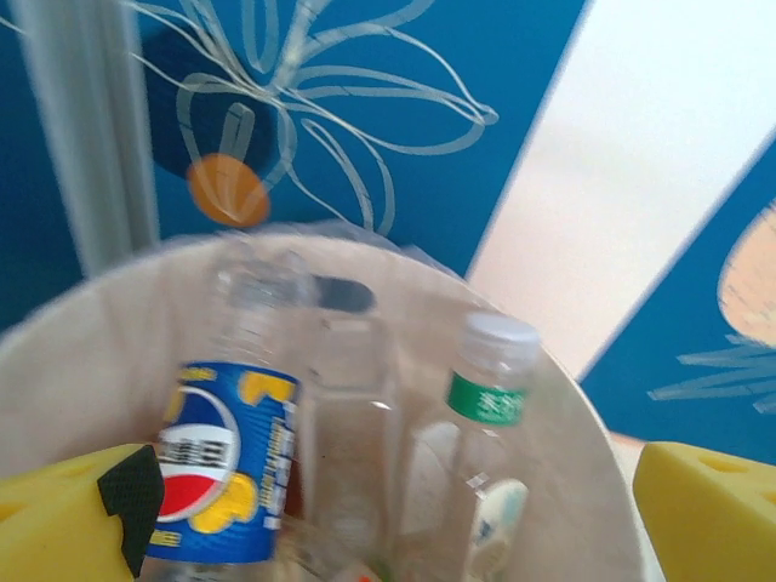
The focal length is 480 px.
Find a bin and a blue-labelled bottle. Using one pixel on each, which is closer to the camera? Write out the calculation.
Bin: pixel (73, 352), depth ~ 21.8 cm
Blue-labelled bottle: pixel (224, 473), depth ~ 19.0 cm
Compare the depths: 19.0 < 21.8
Answer: blue-labelled bottle
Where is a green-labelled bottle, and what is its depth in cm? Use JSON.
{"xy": [491, 394], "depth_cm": 23.3}
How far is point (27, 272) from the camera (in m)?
0.323
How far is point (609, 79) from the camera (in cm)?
25.8
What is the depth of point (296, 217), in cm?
35.5
